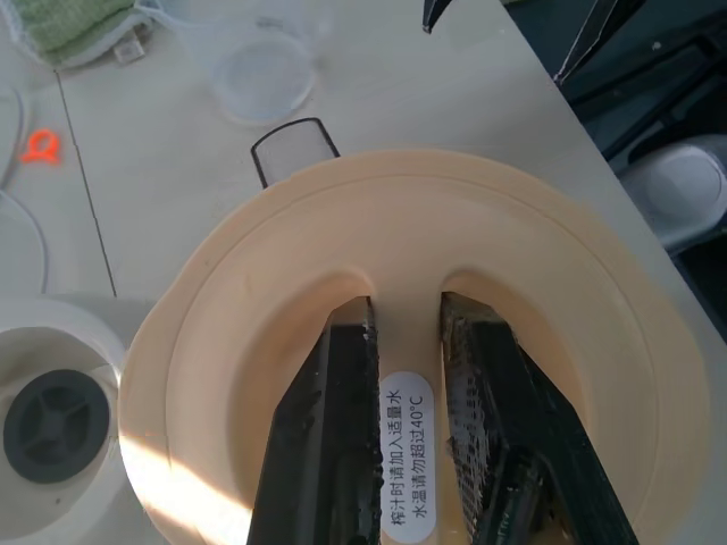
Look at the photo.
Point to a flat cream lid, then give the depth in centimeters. 285,294, 10.1 cm
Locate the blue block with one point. I can't tell, because I don't see any blue block.
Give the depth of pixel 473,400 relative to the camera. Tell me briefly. Pixel 473,400 lies at roughly 7.0 cm from the camera.
